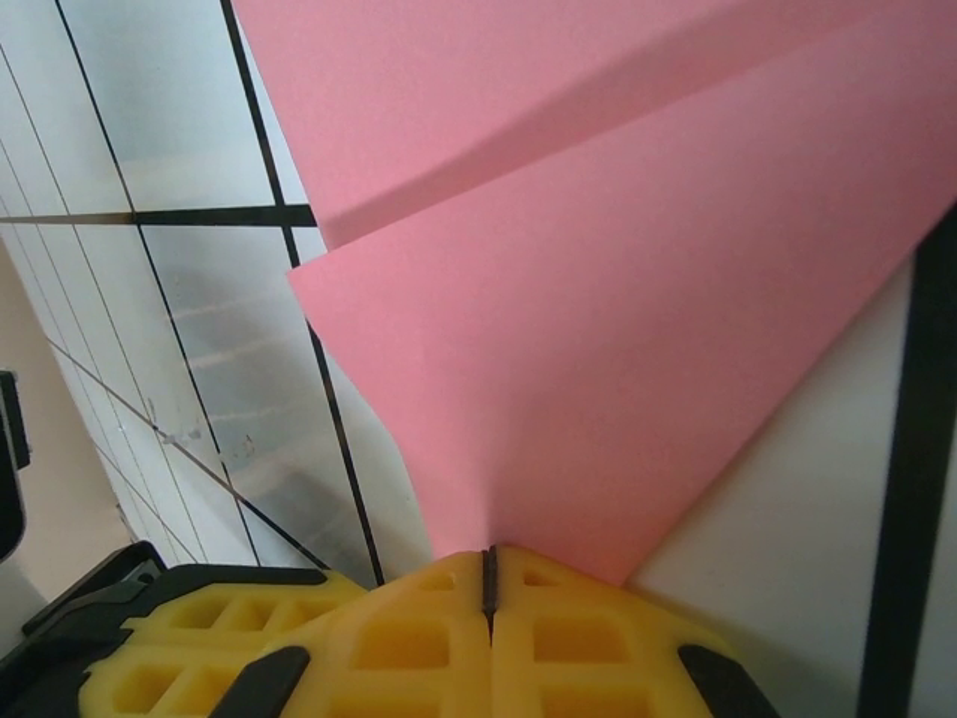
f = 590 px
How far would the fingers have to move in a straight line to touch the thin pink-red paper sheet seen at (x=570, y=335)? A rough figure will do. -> The fingertips are 5 cm from the thin pink-red paper sheet seen at (x=570, y=335).
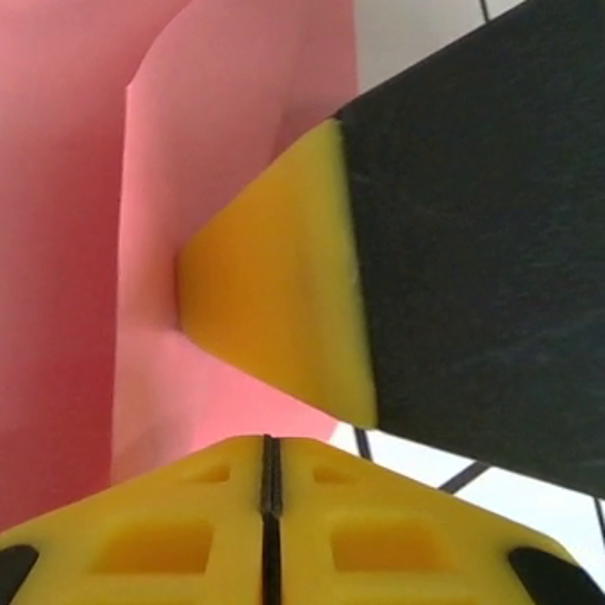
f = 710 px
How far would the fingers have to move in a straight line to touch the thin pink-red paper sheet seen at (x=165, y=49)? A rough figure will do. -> The fingertips are 8 cm from the thin pink-red paper sheet seen at (x=165, y=49).
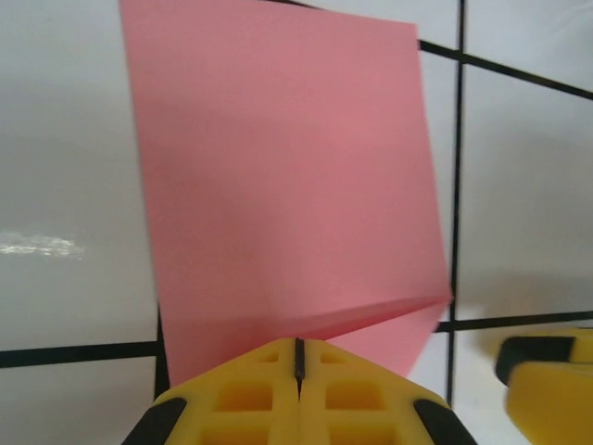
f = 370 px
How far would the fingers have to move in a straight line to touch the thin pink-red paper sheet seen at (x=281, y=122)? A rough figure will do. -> The fingertips are 7 cm from the thin pink-red paper sheet seen at (x=281, y=122).
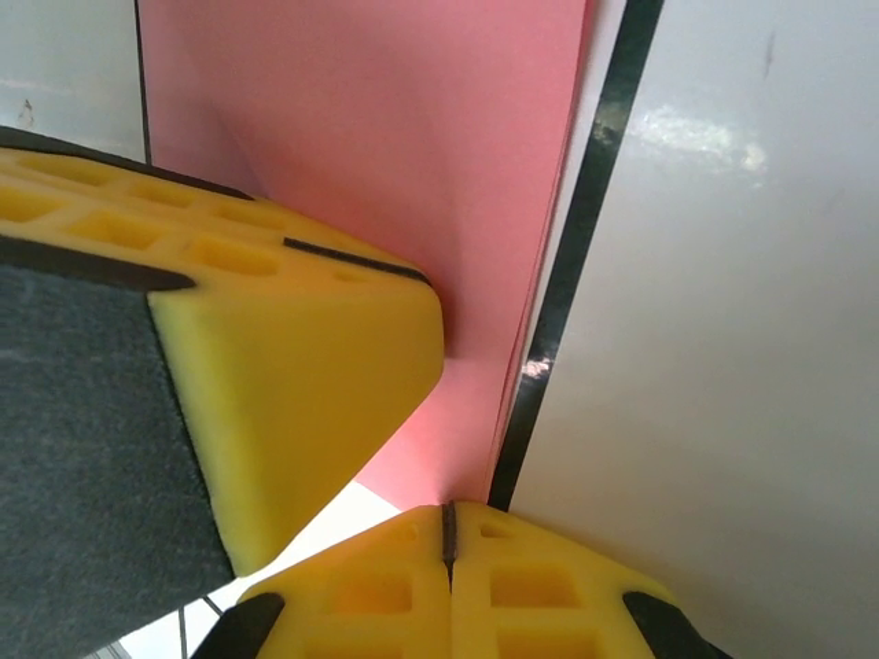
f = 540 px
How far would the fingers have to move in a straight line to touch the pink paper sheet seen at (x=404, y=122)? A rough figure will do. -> The fingertips are 7 cm from the pink paper sheet seen at (x=404, y=122).
